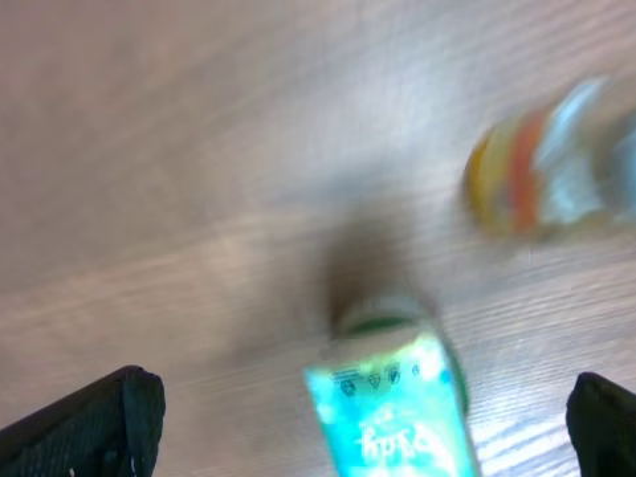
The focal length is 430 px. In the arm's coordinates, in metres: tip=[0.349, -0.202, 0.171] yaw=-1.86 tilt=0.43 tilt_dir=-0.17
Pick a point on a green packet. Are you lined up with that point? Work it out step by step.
Green packet: at (387, 390)
Where the gripper would land: (373, 285)
Offset right in the image ≈ 0.008 m
Offset up in the image ≈ -0.025 m
Image right, in the arm's axes = (cos(yaw), sin(yaw)) = (cos(-1.86), sin(-1.86)) = (-0.285, -0.958)
Image up, in the arm's axes = (-sin(yaw), cos(yaw)) = (0.958, -0.285)
Move = offset right × image right + offset up × image up = 0.008 × (-0.285, -0.958) + (-0.025) × (0.958, -0.285) = (-0.026, -0.001) m
New position = tip + move = (0.349, -0.202) + (-0.026, -0.001) = (0.323, -0.203) m
Length of the move = √((-0.026)² + (-0.001)²) = 0.026 m
Lined up (within 0.02 m)? 0.026 ≥ 0.02, so no
